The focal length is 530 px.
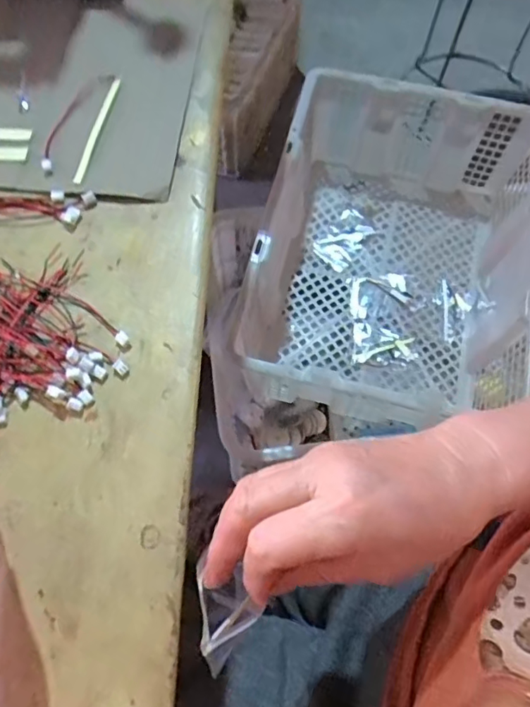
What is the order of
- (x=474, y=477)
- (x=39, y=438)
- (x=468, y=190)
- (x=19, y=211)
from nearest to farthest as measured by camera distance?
(x=474, y=477) < (x=39, y=438) < (x=19, y=211) < (x=468, y=190)

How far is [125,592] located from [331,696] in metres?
0.213

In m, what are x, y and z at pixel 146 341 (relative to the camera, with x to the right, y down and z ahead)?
(-0.075, -0.008, 0.341)

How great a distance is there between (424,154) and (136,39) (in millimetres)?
634

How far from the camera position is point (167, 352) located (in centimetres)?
33.8

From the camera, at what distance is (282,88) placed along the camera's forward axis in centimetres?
138.8

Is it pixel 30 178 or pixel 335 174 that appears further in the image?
pixel 335 174

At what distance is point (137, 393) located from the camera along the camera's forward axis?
32.7cm

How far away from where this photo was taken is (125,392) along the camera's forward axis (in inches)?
12.86

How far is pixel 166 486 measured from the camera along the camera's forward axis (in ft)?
1.002

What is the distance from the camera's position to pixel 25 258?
365 mm

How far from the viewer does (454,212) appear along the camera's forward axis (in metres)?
0.992

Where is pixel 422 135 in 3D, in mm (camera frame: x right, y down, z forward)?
(270, -375, 918)

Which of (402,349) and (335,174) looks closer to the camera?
(402,349)

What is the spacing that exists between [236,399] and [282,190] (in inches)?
14.27

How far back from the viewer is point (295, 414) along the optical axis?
981mm

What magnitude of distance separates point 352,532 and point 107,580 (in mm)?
145

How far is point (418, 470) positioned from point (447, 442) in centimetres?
2.9

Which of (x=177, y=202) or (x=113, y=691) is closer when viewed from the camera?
(x=113, y=691)

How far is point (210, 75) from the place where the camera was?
435 millimetres

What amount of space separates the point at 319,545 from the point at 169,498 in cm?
11.0

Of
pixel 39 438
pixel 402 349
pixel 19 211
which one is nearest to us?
pixel 39 438

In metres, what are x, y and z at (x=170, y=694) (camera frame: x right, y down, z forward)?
(-0.047, 0.172, 0.270)
